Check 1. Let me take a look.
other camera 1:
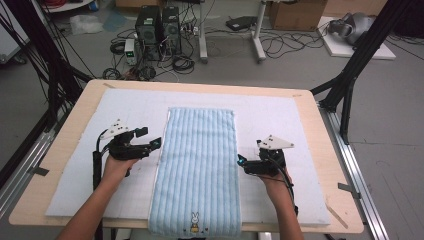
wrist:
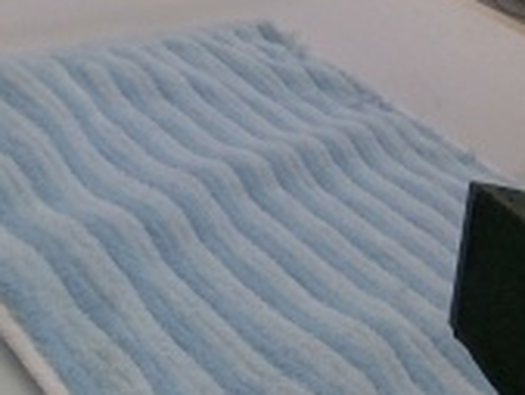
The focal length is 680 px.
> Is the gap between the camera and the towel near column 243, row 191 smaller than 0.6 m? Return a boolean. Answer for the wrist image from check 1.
True
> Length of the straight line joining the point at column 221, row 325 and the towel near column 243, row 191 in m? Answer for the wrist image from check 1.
0.08 m.
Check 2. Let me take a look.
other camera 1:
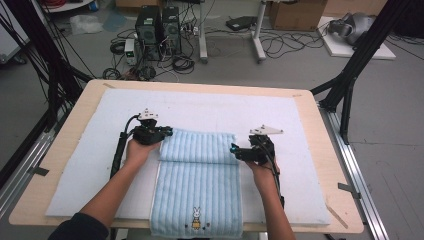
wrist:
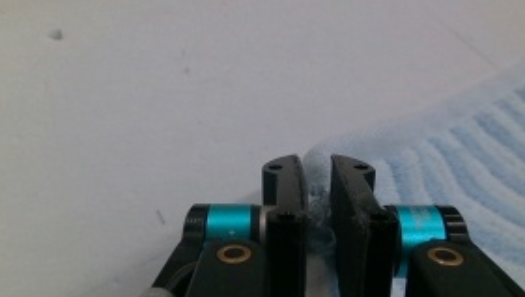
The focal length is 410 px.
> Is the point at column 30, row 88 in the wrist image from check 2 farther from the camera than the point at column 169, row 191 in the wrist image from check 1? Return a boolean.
False
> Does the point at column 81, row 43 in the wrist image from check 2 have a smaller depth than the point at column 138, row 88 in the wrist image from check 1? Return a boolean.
True
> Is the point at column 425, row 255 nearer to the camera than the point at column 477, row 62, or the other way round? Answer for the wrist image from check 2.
The point at column 425, row 255.
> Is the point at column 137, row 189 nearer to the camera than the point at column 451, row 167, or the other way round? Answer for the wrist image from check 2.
The point at column 137, row 189.
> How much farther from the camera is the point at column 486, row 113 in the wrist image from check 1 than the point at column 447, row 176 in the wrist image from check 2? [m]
0.27 m.
